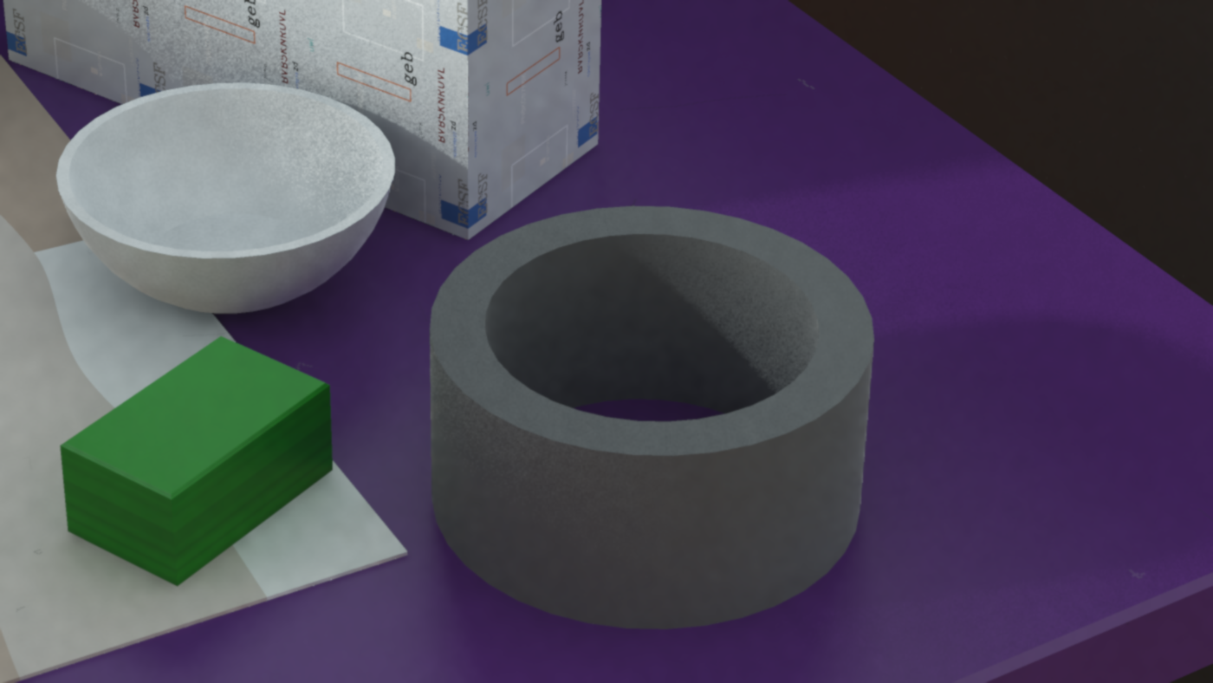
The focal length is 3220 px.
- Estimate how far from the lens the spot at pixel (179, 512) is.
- 0.715 m
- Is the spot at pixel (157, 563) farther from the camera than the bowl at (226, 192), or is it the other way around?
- the bowl at (226, 192)
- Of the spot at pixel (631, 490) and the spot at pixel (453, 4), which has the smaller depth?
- the spot at pixel (631, 490)
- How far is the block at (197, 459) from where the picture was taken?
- 0.721 m
